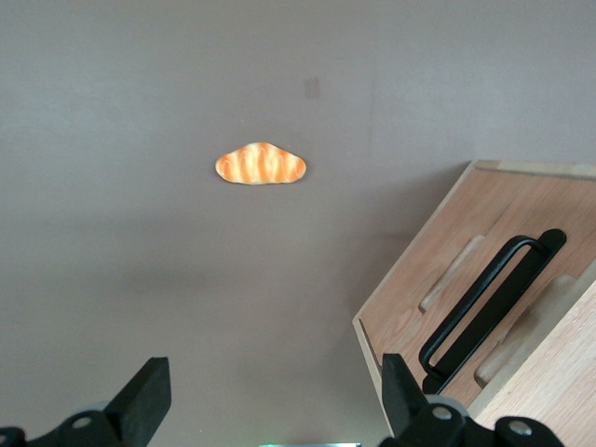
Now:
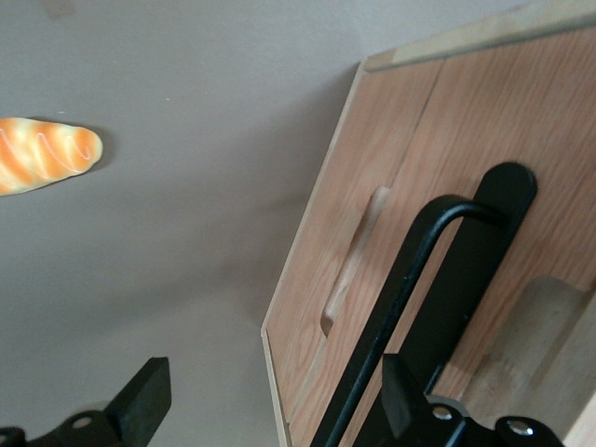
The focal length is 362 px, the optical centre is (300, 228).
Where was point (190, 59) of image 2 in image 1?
[370, 135]
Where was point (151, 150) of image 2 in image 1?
[329, 180]
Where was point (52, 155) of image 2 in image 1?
[281, 169]
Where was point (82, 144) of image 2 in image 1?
[298, 167]
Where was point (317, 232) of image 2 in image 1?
[419, 258]
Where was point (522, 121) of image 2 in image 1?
[566, 213]
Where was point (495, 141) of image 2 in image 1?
[551, 219]
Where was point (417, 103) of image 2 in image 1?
[510, 194]
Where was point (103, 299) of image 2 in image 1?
[264, 264]
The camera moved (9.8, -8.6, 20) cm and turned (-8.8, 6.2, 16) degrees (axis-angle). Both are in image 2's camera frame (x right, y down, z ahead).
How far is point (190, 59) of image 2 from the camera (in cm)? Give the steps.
Match in image 1: (370, 135)
Lens distortion: small
Corrected for the turn = (370, 135) rotated by (8.8, -6.2, -16) degrees = (296, 64)
Parallax in x = 296 - 190 = 106 px
Pixels from centre = 296 - 300 = -4 px
Depth = (focal length * move right - pixels from centre * move ahead) / parallax = (362 * 9.8 - (-4) * 20) / 106 = (3547.6 - (-80)) / 106 = 3627.6 / 106 = 34.2 cm
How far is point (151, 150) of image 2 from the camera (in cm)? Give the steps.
Match in image 1: (329, 180)
Lens distortion: small
Corrected for the turn = (329, 180) rotated by (8.8, -6.2, -16) degrees = (268, 122)
Parallax in x = 268 - 151 = 117 px
Pixels from centre = 268 - 300 = -32 px
Depth = (focal length * move right - pixels from centre * move ahead) / parallax = (362 * 9.8 - (-32) * 20) / 117 = (3547.6 - (-640)) / 117 = 4187.6 / 117 = 35.8 cm
